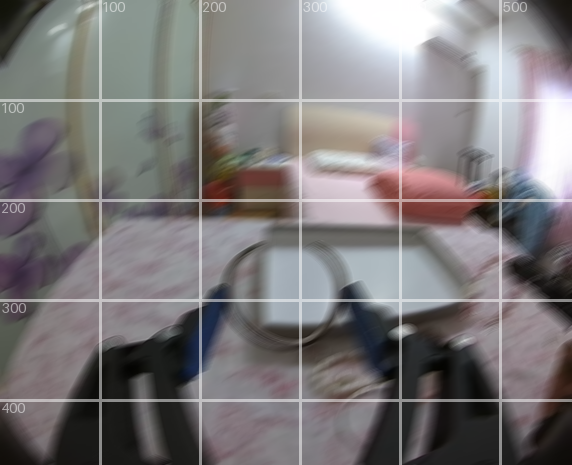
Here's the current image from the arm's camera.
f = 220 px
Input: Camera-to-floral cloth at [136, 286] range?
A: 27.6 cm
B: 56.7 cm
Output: A
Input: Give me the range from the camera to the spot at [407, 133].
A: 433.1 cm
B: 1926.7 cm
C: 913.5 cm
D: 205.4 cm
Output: D
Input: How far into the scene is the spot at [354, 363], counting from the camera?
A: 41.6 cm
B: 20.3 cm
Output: B
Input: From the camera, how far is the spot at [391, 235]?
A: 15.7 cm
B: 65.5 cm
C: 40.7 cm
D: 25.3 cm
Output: C
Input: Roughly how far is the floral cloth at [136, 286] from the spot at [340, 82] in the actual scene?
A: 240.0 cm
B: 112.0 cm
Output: A
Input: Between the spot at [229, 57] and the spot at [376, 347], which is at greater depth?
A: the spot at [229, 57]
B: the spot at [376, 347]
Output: A
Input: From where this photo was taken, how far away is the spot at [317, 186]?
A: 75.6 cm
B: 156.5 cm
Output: B
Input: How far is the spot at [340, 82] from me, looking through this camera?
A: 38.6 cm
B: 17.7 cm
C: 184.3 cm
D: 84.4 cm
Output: C
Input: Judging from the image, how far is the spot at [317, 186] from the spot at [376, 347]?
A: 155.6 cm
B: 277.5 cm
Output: A
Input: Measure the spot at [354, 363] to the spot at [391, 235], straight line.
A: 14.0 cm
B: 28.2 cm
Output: B
